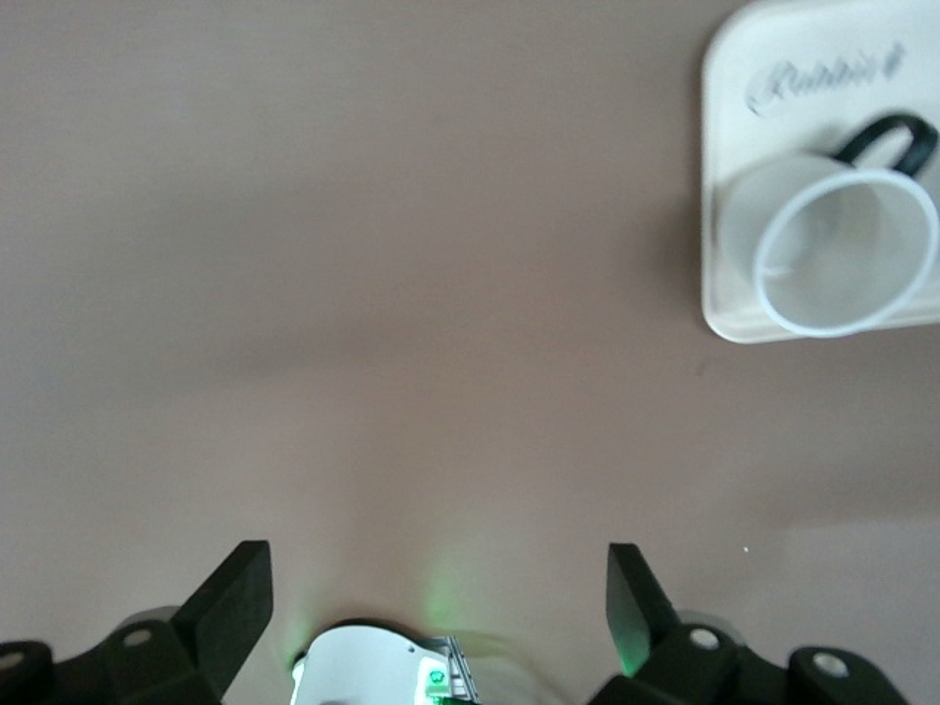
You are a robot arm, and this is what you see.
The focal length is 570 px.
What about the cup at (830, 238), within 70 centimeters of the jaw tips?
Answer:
yes
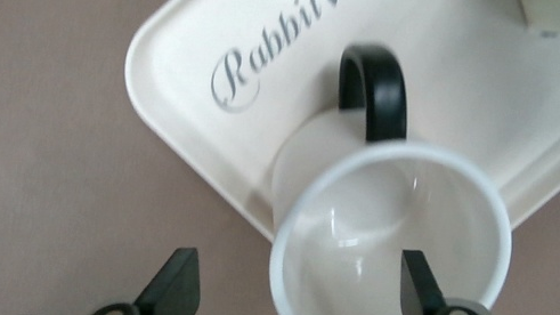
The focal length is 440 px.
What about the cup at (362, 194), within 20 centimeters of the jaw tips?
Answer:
yes
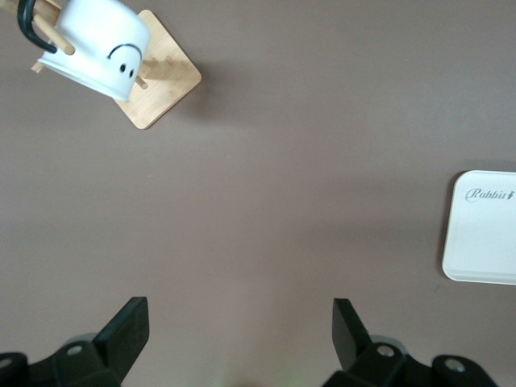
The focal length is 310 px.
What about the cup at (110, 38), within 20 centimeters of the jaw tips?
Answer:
no
